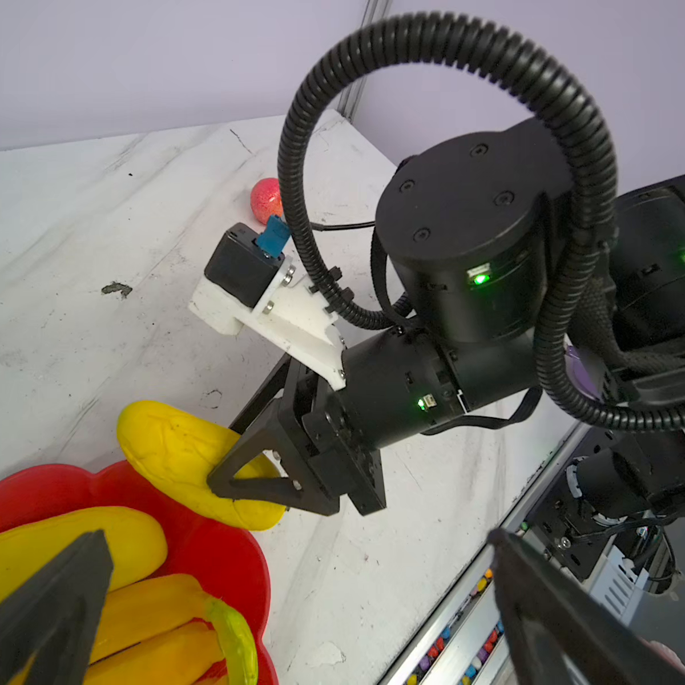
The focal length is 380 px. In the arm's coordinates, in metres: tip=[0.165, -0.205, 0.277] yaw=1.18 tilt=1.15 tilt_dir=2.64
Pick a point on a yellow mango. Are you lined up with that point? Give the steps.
Yellow mango: at (173, 446)
Spot straight below the gripper: (235, 617)
Gap right in the image ≈ -0.047 m
Gap up in the image ≈ 0.083 m
Image right, in the arm's axes = (cos(yaw), sin(yaw)) = (cos(1.18), sin(1.18)) = (0.381, 0.925)
Image up, in the arm's axes = (-sin(yaw), cos(yaw)) = (-0.925, 0.381)
Move = gap right × image right + gap up × image up = -0.047 × (0.381, 0.925) + 0.083 × (-0.925, 0.381) = (-0.095, -0.012) m
Target = tip + move = (0.165, -0.205) + (-0.095, -0.012) = (0.070, -0.217) m
Length of the move = √((-0.095)² + (-0.012)²) = 0.096 m
Lined up (within 0.02 m)? 0.096 ≥ 0.02, so no
